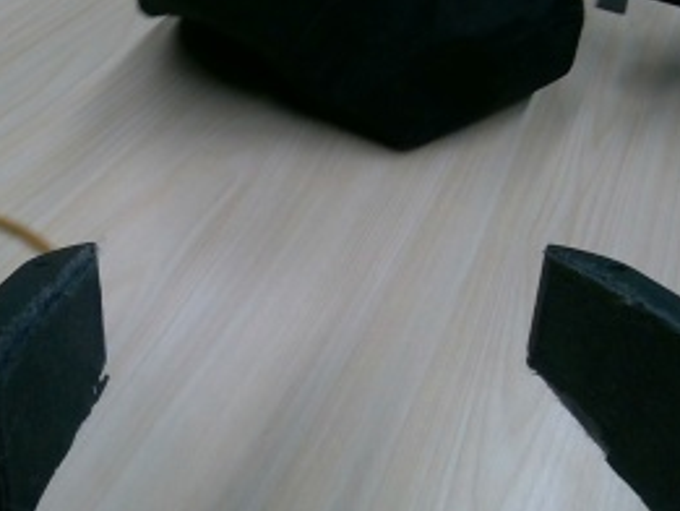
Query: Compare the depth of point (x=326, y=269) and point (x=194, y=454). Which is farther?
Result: Point (x=326, y=269).
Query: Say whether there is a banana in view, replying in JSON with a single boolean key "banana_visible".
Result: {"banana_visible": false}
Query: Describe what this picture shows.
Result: Two dark gripper fingers are held over a pale wood-grain surface, with a black angular object at the top and part of a thin orange-brown curved item at the left edge.
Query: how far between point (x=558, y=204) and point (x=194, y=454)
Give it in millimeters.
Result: 223 millimetres.
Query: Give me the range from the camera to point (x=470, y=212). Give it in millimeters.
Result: 300 millimetres.
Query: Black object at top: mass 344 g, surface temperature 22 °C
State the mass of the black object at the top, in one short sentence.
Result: The black object at the top has a mass of 344 g.
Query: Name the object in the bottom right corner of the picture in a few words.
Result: A dark gripper finger
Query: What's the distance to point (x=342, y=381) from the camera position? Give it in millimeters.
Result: 232 millimetres.
